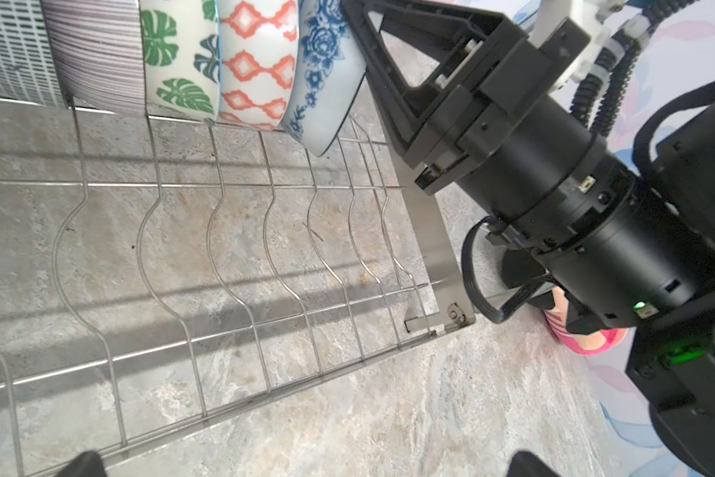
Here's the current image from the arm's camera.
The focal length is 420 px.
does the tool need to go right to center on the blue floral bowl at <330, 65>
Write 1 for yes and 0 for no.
1
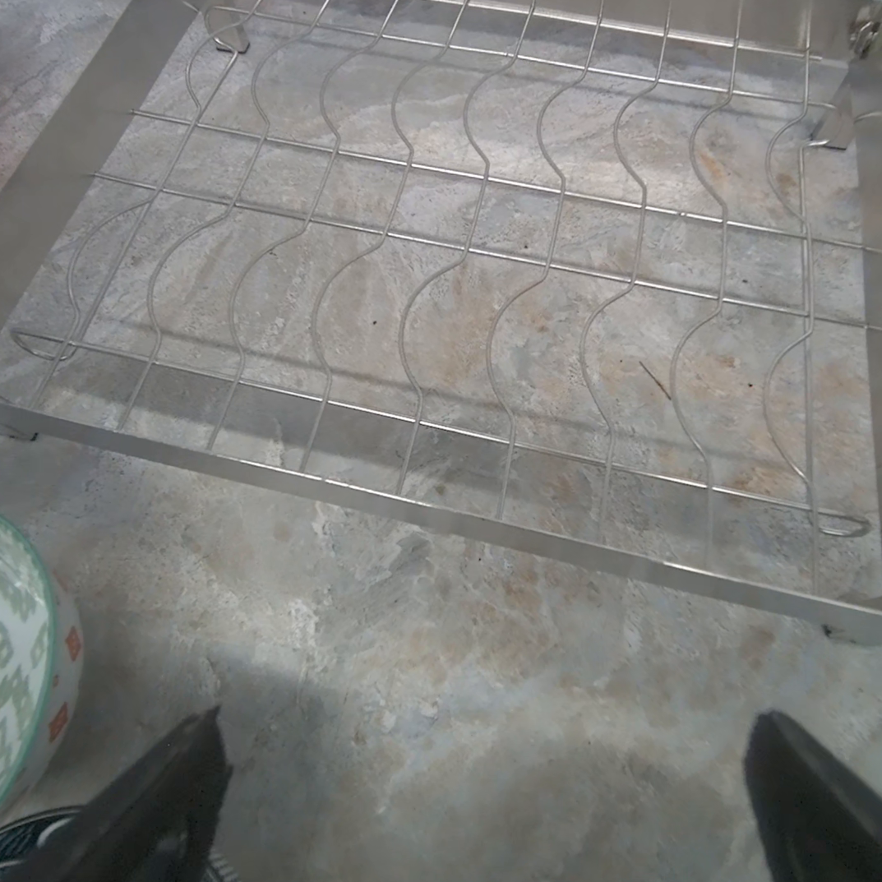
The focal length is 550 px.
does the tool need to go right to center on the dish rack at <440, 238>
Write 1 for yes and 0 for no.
0
